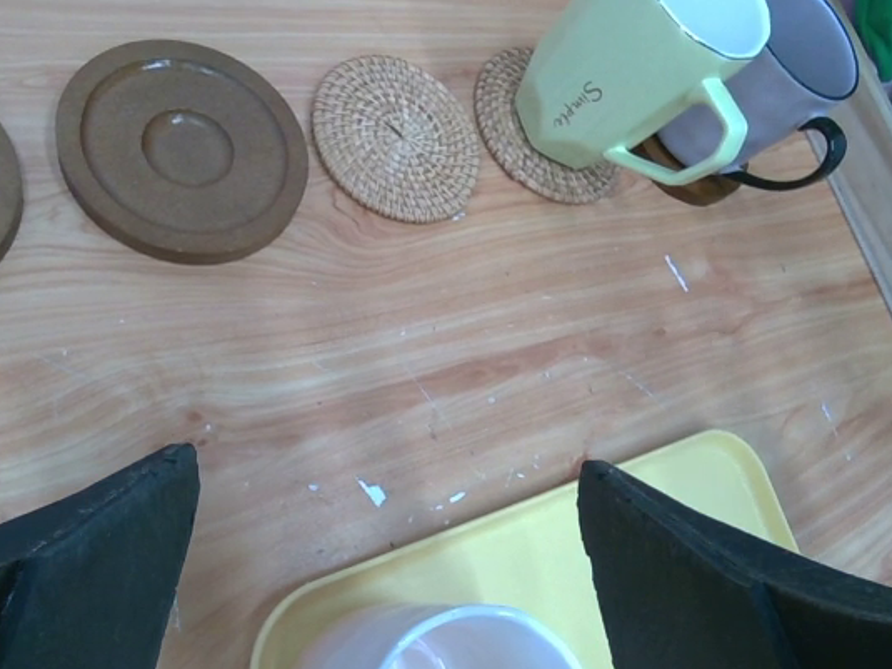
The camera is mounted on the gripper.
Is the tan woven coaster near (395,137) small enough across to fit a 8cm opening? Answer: no
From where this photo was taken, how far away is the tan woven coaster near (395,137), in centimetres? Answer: around 34.5cm
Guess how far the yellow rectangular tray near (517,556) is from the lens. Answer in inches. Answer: around 12.1in
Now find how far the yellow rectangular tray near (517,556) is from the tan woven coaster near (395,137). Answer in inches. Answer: around 8.8in
